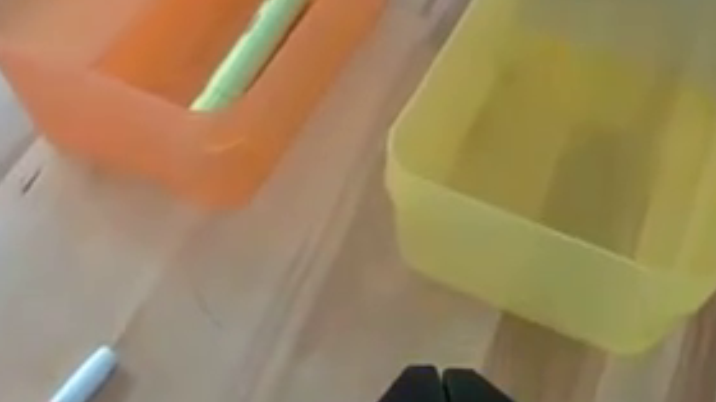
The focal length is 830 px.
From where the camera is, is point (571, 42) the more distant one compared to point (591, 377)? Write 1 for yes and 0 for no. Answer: 1
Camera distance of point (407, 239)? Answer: 12.7 inches
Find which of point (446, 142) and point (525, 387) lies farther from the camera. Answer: point (446, 142)
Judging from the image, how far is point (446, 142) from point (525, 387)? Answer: 4.7 inches
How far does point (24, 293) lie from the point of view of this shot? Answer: 13.0 inches
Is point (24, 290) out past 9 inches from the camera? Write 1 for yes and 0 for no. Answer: 1
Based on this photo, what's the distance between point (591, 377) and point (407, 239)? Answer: 3.5 inches
